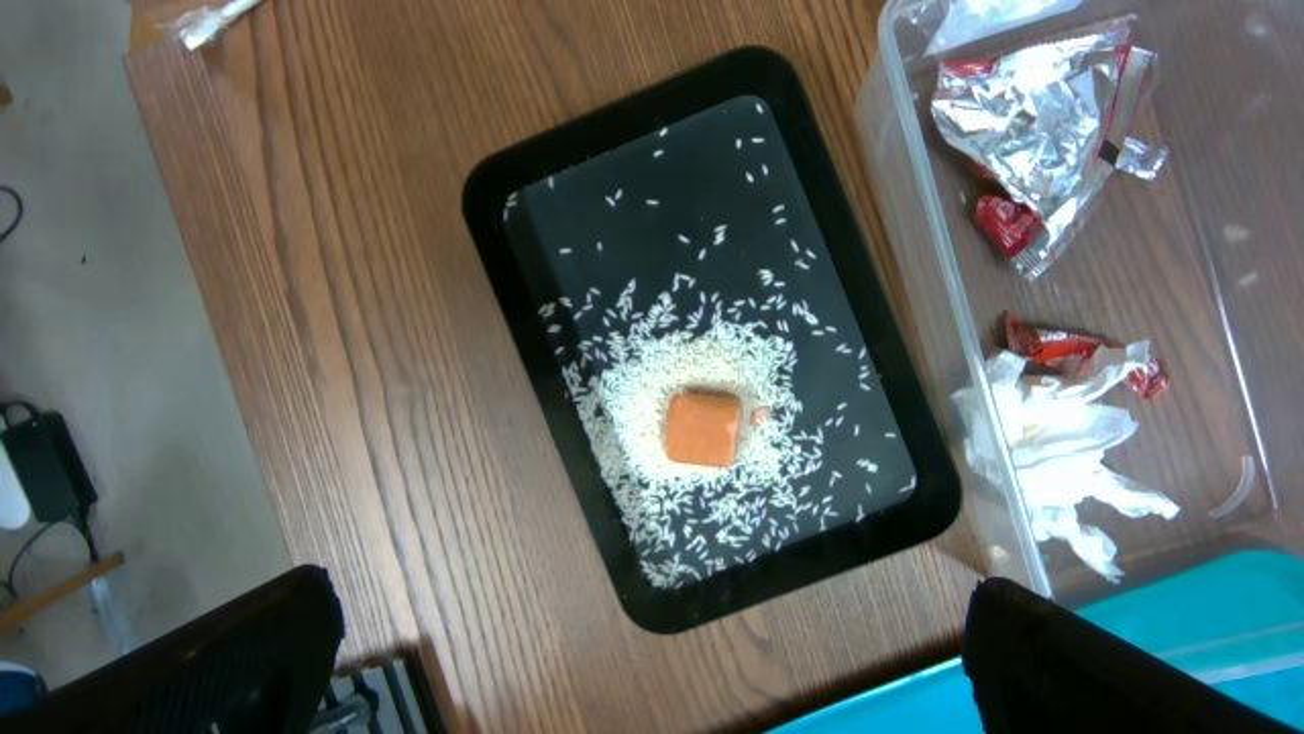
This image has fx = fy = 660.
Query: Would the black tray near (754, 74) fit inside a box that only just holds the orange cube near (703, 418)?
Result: no
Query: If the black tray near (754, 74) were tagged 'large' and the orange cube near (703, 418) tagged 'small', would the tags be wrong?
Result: no
